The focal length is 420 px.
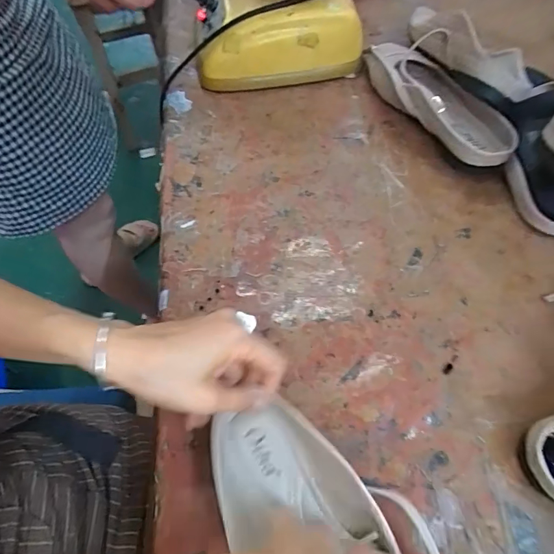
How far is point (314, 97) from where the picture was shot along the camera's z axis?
0.540 meters

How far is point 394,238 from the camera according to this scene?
1.387 ft

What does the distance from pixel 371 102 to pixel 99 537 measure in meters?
0.541

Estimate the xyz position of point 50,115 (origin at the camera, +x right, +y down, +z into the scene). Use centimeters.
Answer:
(-31.4, -22.4, 57.9)

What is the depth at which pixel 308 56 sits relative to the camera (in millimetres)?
520

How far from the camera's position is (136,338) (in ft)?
0.934

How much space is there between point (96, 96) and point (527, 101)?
2.077 ft

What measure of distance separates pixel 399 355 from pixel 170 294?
8.46 inches

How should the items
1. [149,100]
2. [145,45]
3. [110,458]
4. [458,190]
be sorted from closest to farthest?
[110,458] < [458,190] < [149,100] < [145,45]

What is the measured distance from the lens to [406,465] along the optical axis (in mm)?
317

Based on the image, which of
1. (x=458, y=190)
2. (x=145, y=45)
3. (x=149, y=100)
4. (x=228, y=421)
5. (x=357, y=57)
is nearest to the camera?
(x=228, y=421)

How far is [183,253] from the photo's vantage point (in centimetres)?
42.0

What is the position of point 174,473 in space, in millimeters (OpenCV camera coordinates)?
(-78, 149, 318)

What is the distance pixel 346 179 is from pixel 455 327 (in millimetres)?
198

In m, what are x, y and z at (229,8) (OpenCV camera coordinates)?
(-0.060, -0.343, 0.535)

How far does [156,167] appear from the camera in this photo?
153.4 cm

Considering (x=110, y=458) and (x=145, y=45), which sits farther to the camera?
(x=145, y=45)

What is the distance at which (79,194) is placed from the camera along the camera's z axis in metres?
0.674

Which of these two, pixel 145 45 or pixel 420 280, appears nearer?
pixel 420 280

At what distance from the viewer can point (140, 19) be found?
4.881 feet

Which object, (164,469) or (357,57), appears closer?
(164,469)

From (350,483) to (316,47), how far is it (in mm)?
479

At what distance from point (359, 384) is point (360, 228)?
0.165 meters
